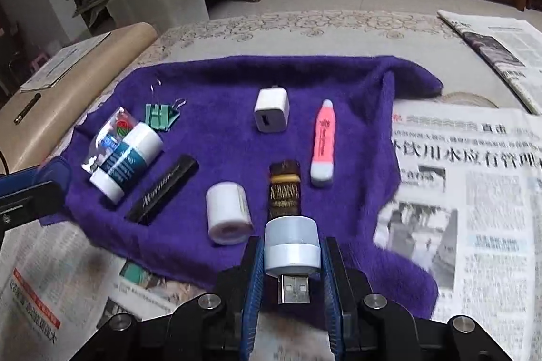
After mirroring the image left-to-right, would the folded newspaper at (x=519, y=60) sit to the left or right of the small round USB light at (x=290, y=247)?
[A] left [B] right
Answer: [A] left
Does the white cap at (x=321, y=173) fall short of being as close to the camera as the small round USB light at (x=290, y=247)?
[A] no [B] yes
Answer: [B] yes
Suppose the picture is mirrored top-to-bottom. Is the folded newspaper at (x=519, y=60) then to the left or right of the black-and-gold flat bar at (x=284, y=190)?
[A] right [B] left
Answer: [A] right
Viewing this photo on a small screen that starts at the top and scrolls down, which of the black-and-gold flat bar at (x=284, y=190) or the folded newspaper at (x=519, y=60) comes into view first?
[A] the black-and-gold flat bar [B] the folded newspaper
Answer: [B] the folded newspaper
